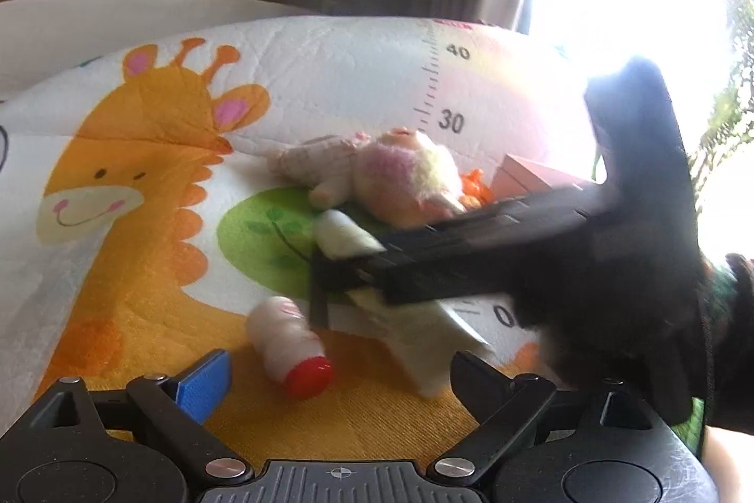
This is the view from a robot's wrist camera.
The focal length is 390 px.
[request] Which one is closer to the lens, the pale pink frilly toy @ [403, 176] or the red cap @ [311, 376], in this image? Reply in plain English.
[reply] The red cap, by the look of it.
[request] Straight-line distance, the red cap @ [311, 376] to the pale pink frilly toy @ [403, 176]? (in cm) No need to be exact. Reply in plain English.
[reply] Roughly 17 cm in a straight line.
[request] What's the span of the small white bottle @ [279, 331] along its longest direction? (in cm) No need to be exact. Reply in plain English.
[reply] Best guess, 5 cm.
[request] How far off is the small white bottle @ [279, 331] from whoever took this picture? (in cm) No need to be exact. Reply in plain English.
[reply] The small white bottle @ [279, 331] sits about 16 cm away.
